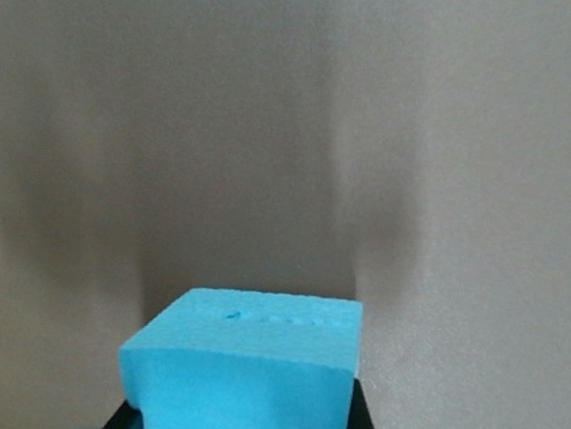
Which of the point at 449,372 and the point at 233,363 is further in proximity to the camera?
the point at 449,372

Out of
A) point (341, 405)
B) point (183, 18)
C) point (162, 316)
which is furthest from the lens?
point (183, 18)

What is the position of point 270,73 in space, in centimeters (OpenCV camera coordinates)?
(-0.5, -4.6, 17.2)

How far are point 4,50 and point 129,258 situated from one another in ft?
0.27

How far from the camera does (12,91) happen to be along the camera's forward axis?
6.97 inches

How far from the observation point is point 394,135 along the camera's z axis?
0.569 feet

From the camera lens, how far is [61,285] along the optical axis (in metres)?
0.19

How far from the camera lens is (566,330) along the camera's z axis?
0.18 meters

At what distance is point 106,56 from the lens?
0.17m

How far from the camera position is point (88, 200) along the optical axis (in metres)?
0.18

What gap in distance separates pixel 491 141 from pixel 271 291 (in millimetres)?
89

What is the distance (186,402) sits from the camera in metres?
0.12

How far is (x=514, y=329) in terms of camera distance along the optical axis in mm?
181

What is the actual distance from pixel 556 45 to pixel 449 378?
116mm

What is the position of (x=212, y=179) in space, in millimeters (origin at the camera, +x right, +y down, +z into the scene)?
(-25, -12, 178)

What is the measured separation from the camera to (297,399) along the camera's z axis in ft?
0.40

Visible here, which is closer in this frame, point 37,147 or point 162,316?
point 162,316

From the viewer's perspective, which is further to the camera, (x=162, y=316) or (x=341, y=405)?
(x=162, y=316)

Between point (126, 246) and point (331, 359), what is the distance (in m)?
0.09

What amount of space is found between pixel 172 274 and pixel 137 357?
0.202ft

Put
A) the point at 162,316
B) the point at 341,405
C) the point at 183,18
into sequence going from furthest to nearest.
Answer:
the point at 183,18 → the point at 162,316 → the point at 341,405

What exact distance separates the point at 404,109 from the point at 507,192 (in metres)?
0.04

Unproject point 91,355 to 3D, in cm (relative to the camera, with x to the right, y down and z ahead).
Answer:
(-7.1, 5.1, 19.0)
